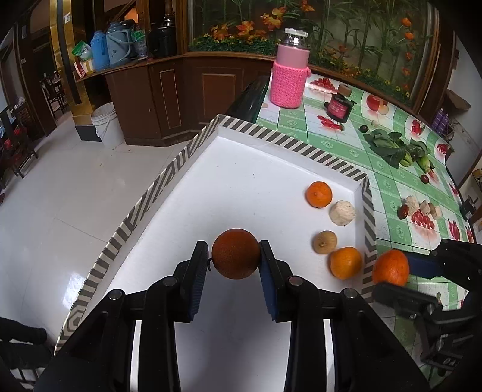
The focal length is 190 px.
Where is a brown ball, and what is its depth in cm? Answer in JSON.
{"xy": [236, 253], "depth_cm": 10.1}
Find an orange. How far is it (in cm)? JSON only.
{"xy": [345, 260], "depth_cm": 14.1}
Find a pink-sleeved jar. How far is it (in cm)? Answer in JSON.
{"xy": [290, 70], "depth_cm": 29.9}
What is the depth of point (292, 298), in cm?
6.9
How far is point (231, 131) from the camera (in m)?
0.25
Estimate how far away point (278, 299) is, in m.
0.07
